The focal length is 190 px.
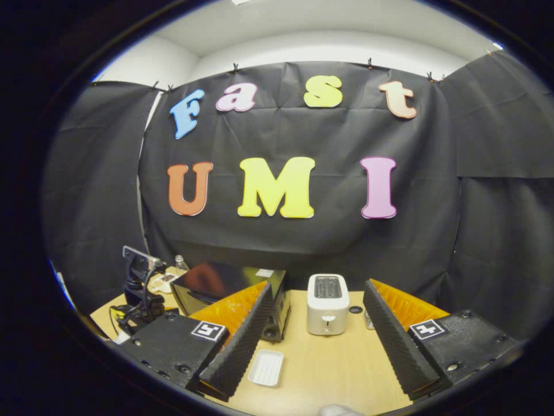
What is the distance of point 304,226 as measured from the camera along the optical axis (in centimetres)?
80.0

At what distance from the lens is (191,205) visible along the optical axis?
93.3 centimetres

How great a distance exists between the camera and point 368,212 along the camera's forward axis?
0.719 m

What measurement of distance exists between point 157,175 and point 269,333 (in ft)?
3.651

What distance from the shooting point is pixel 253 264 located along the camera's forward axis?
863 millimetres

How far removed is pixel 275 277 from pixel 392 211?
22.32 inches

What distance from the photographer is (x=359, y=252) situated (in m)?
0.746

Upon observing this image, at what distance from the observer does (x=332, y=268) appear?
0.778 meters

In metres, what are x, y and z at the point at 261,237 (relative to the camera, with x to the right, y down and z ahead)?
(-0.073, 0.151, 0.850)

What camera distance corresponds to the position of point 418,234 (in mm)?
667

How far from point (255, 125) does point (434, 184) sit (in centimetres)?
92.1

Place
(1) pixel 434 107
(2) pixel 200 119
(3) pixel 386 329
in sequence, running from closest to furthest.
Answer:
1. (3) pixel 386 329
2. (1) pixel 434 107
3. (2) pixel 200 119

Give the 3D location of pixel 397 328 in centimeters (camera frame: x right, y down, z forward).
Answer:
(5.7, 7.1, 6.0)

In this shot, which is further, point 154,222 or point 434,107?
point 154,222

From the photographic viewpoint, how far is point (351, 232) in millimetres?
745

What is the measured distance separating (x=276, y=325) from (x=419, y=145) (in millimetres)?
976

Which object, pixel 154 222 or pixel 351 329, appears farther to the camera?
pixel 154 222

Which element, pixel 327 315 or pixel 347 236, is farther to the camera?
pixel 347 236

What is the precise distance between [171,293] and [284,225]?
2.218 feet

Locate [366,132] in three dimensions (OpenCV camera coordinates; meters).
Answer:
(0.380, -0.390, 0.696)

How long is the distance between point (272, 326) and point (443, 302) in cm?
92.5

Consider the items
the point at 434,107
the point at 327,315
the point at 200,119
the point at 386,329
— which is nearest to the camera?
the point at 386,329

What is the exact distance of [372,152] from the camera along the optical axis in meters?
0.707
